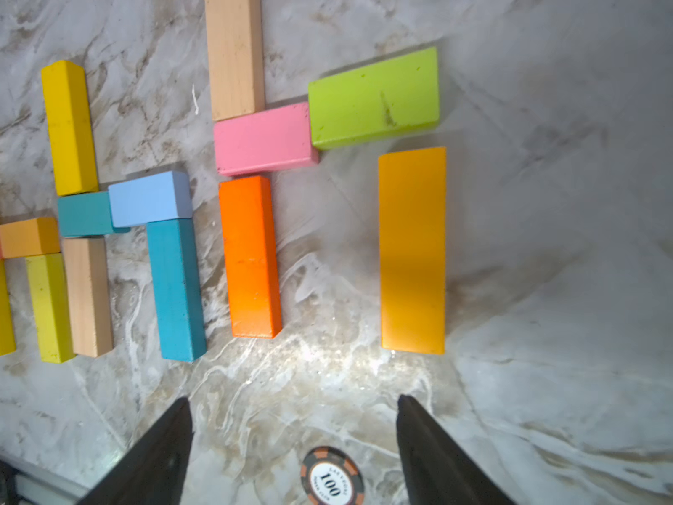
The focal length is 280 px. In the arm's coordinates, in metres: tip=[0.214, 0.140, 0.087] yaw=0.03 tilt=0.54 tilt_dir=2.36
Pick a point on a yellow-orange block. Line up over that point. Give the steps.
Yellow-orange block: pixel (412, 171)
Going straight down, the gripper lands at: (347, 333)
Offset right in the image ≈ 0.032 m
Offset up in the image ≈ 0.083 m
Image right, in the arm's axes = (cos(yaw), sin(yaw)) = (cos(0.03), sin(0.03)) = (1.000, 0.030)
Image up, in the arm's axes = (-sin(yaw), cos(yaw)) = (-0.030, 1.000)
Move = offset right × image right + offset up × image up = 0.032 × (1.000, 0.030) + 0.083 × (-0.030, 1.000) = (0.030, 0.084) m
Target = tip + move = (0.214, 0.140) + (0.030, 0.084) = (0.244, 0.224) m
Distance to move = √(0.030² + 0.084²) = 0.089 m
Lined up to begin with (within 0.02 m)? 0.089 ≥ 0.02, so no
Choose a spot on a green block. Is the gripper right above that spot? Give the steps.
Green block: pixel (375, 102)
Going straight down, the gripper lands at: (347, 333)
Offset right in the image ≈ 0.014 m
Offset up in the image ≈ 0.114 m
Image right, in the arm's axes = (cos(yaw), sin(yaw)) = (cos(0.03), sin(0.03)) = (1.000, 0.030)
Image up, in the arm's axes = (-sin(yaw), cos(yaw)) = (-0.030, 1.000)
Move = offset right × image right + offset up × image up = 0.014 × (1.000, 0.030) + 0.114 × (-0.030, 1.000) = (0.011, 0.114) m
Target = tip + move = (0.214, 0.140) + (0.011, 0.114) = (0.225, 0.254) m
Distance to move = √(0.011² + 0.114²) = 0.115 m
Lined up (within 0.02 m)? 0.115 ≥ 0.02, so no
